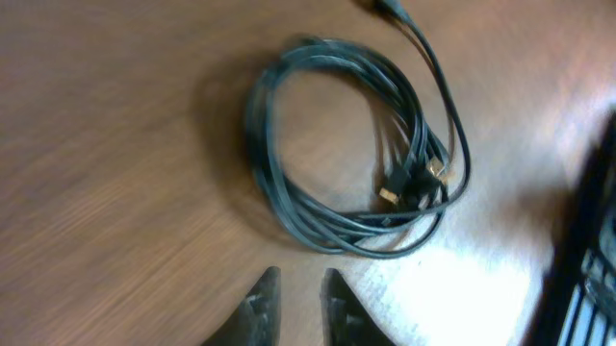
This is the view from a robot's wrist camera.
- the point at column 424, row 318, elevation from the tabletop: 0.00m.
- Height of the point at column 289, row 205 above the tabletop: 0.02m.
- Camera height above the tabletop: 0.19m.
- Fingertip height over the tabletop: 0.10m.
